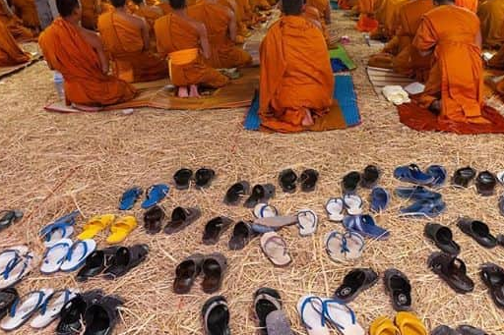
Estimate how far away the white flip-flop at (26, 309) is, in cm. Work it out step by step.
Edges: (44, 288), (3, 330)
Real size ≈ 34.0 cm
Size in pixels = √((44 - 3)² + (330 - 288)²) = 59 px
Focal length ≈ 460 px
Depth = focal length · real size / size in pixels = 460 · 34.0 / 59 = 265.1 cm
